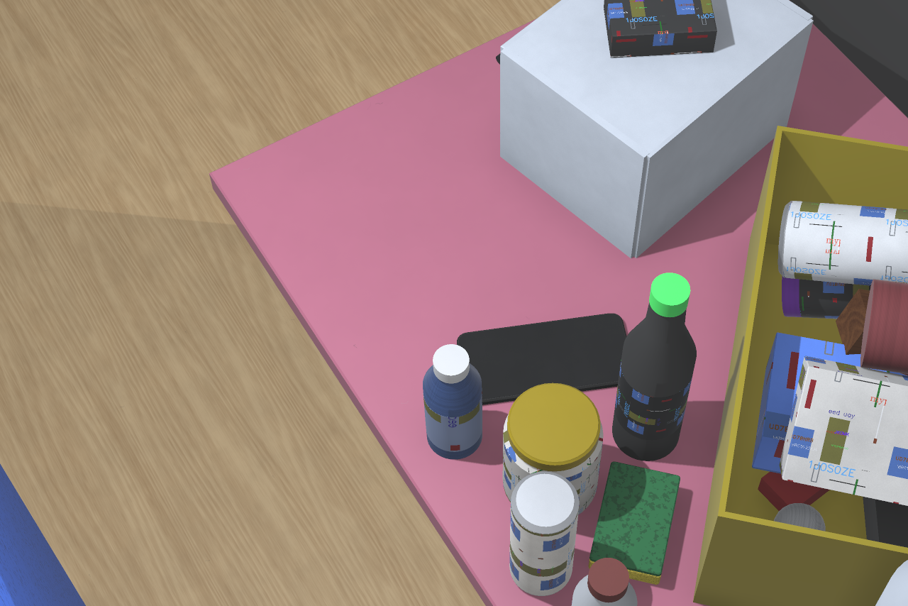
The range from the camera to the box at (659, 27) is 4.5 feet.
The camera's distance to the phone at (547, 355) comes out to 4.6 feet.
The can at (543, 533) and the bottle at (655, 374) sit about 0.5 feet from each other.
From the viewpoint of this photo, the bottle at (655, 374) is 4.0 feet away.
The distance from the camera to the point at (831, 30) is 5.6 feet.
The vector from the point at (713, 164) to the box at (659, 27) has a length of 0.5 feet.
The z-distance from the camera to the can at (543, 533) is 3.8 feet.
